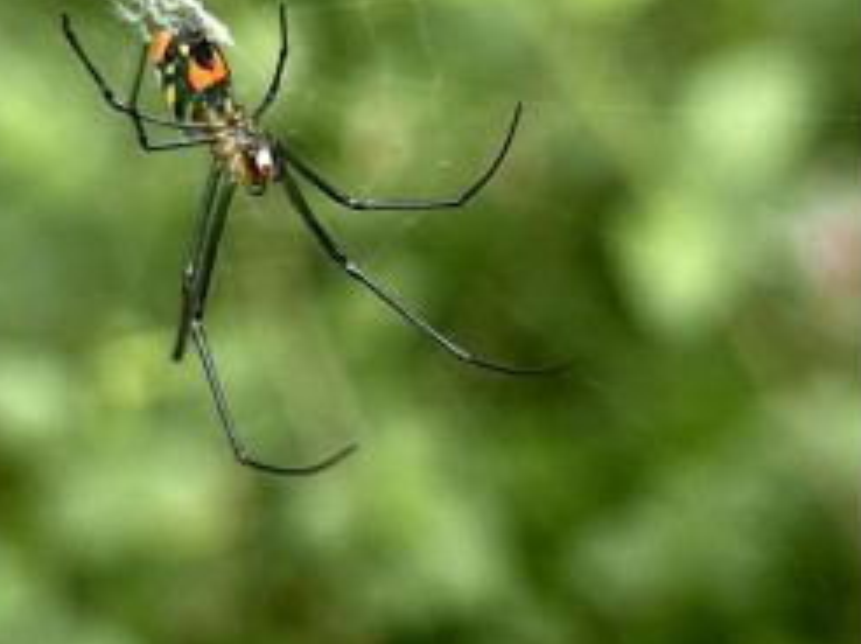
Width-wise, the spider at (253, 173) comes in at 0.7 inches.
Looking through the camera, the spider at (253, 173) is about 5.1 inches away.
